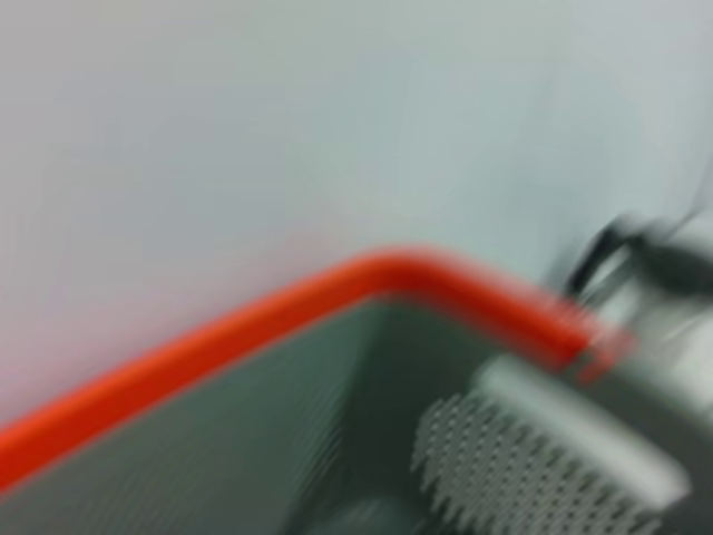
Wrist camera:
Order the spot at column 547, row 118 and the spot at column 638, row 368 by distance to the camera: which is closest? the spot at column 638, row 368
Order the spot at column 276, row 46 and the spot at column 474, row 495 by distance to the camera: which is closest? the spot at column 276, row 46
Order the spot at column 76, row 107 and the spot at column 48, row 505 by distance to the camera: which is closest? the spot at column 76, row 107
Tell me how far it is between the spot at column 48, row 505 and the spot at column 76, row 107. 0.169 m
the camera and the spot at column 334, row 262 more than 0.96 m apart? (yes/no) no
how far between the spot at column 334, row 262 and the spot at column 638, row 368 0.168 m
